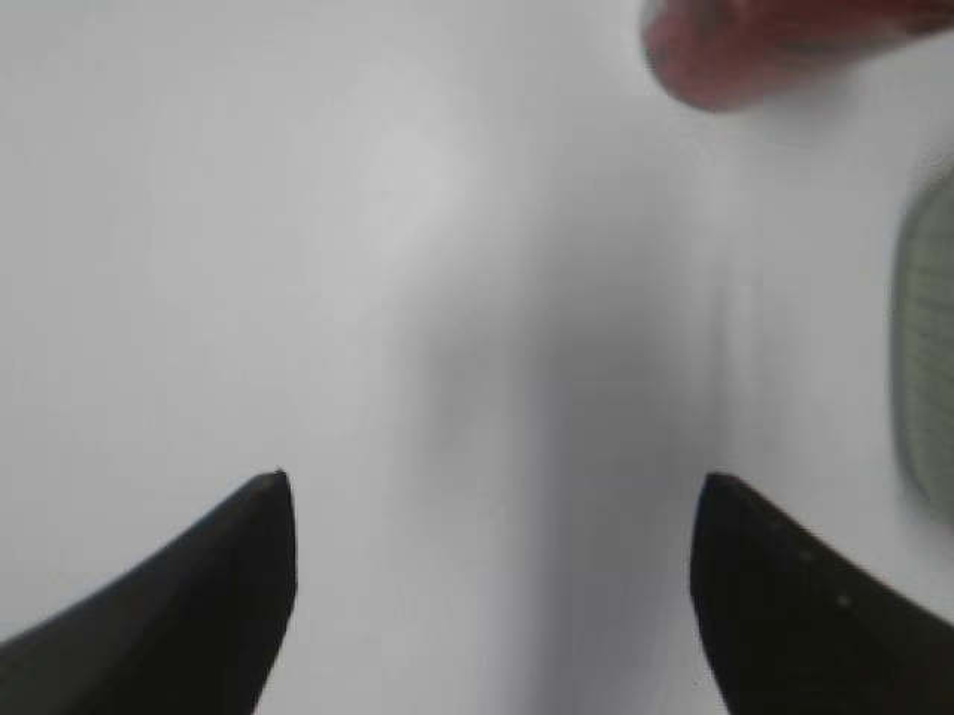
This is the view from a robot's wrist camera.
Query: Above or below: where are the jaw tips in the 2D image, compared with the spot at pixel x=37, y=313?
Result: The jaw tips appear below the spot at pixel x=37, y=313 in the 2D image.
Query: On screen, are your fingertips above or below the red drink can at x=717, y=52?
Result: The fingertips appear below the red drink can at x=717, y=52 in the photo.
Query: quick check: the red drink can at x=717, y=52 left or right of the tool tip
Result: Confirmed: right.
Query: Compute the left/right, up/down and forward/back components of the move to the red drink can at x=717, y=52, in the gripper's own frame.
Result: Go 6.7 centimetres right, 7.5 centimetres up and 13.4 centimetres forward.
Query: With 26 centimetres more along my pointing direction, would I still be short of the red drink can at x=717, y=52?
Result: nope
